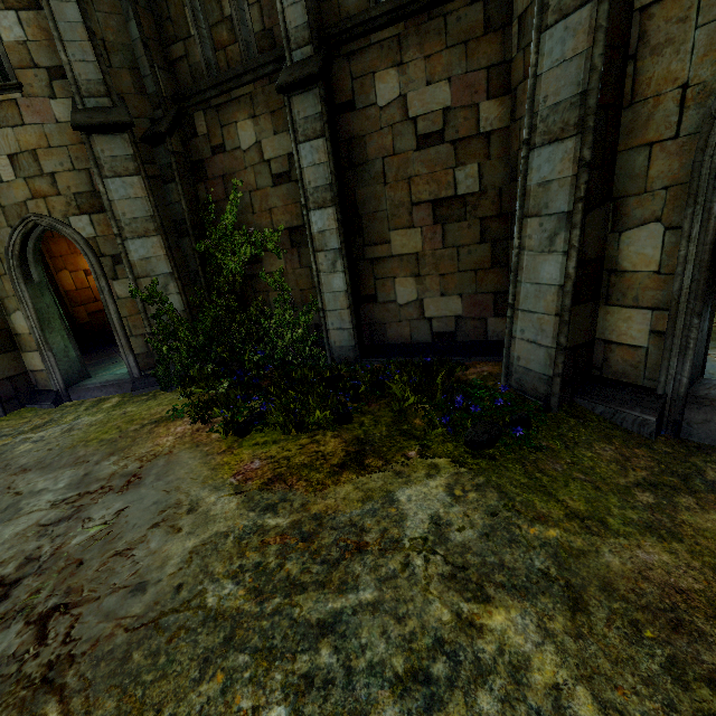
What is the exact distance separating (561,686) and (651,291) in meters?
4.02

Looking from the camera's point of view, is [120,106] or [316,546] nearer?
[316,546]

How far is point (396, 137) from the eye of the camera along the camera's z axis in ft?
20.8

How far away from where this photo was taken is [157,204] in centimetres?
791

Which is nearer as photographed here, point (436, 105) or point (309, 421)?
point (309, 421)

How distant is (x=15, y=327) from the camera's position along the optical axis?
8312 millimetres

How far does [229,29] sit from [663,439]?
986 centimetres

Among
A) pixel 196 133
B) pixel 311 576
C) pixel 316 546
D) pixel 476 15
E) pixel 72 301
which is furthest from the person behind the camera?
pixel 72 301

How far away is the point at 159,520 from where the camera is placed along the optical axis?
3.86m

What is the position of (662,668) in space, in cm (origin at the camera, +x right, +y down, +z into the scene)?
(185, 188, 217)

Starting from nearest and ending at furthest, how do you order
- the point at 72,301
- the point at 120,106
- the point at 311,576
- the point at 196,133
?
the point at 311,576 → the point at 120,106 → the point at 196,133 → the point at 72,301

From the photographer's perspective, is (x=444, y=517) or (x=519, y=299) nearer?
(x=444, y=517)

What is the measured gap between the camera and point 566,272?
4203mm

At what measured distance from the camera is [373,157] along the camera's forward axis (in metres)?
6.59

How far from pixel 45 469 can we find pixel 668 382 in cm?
847

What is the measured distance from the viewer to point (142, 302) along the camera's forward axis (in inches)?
297

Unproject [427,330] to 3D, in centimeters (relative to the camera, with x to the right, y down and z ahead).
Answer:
(139, -54, 712)

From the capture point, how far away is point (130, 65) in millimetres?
7320

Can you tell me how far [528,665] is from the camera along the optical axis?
7.31 feet

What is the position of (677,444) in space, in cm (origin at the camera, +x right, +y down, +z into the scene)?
(369, 100, 414)

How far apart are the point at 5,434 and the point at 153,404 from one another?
3046 millimetres

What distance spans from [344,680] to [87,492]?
13.5ft

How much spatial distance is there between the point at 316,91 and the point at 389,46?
1.42 meters
